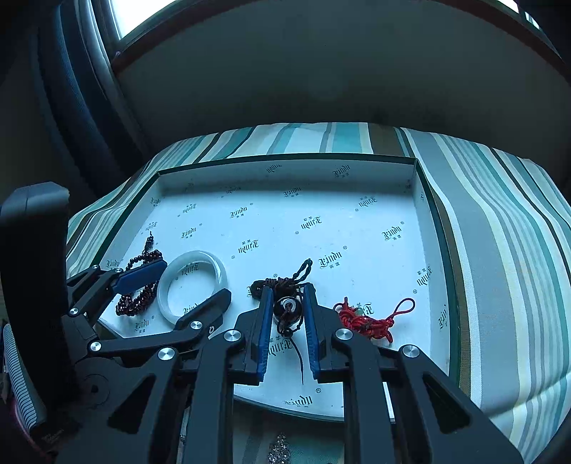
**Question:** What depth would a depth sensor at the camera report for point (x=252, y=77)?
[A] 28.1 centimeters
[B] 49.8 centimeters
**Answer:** B

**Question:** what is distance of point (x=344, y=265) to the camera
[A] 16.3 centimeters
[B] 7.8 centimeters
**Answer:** A

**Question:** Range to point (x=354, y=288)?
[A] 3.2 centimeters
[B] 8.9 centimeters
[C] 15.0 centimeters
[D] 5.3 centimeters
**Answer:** C

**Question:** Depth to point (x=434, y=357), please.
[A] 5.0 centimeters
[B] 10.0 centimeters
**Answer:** B

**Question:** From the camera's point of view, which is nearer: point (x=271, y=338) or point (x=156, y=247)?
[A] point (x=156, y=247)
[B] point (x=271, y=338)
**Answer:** B

